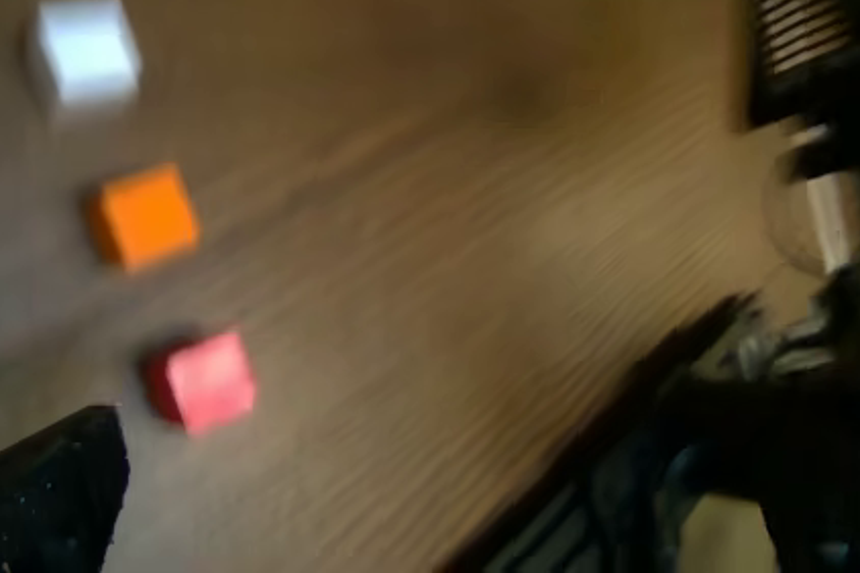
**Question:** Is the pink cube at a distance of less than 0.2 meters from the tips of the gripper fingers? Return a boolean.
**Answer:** True

